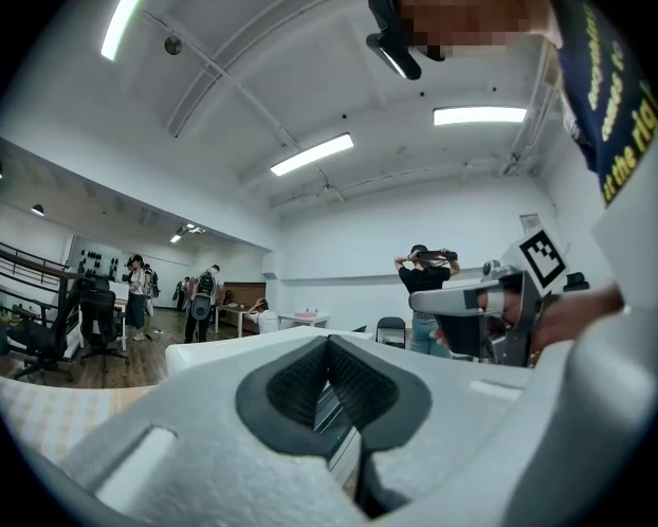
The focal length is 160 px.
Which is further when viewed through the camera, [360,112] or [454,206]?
[454,206]

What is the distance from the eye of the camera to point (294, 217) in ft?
12.532

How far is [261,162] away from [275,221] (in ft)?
4.947

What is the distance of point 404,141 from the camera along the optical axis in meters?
1.986

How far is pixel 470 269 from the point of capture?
2075 mm

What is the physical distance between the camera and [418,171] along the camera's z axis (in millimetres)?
2244

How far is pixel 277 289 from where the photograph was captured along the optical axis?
3.590m

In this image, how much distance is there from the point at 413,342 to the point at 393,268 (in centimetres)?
151.2

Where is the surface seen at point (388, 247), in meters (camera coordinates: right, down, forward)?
(1.047, -0.286, 2.690)

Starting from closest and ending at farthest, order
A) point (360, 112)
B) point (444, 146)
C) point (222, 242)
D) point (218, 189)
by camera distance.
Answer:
point (360, 112) → point (444, 146) → point (218, 189) → point (222, 242)

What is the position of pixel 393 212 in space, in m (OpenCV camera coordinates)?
(1.181, -0.945, 2.749)

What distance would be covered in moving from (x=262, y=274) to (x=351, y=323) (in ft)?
7.724

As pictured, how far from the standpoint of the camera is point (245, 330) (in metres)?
3.987

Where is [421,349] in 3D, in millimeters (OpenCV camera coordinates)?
(808, 760, 1194)

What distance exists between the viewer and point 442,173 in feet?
7.412

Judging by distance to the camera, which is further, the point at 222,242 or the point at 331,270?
the point at 222,242

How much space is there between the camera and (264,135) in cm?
201.9

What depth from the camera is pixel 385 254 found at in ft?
8.842

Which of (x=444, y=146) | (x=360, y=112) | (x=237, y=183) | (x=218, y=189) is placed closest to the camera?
(x=360, y=112)

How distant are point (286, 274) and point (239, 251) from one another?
216.3 centimetres

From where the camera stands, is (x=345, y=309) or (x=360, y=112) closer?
(x=360, y=112)

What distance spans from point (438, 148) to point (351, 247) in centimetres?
234.5

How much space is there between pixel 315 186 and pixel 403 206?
1.780m
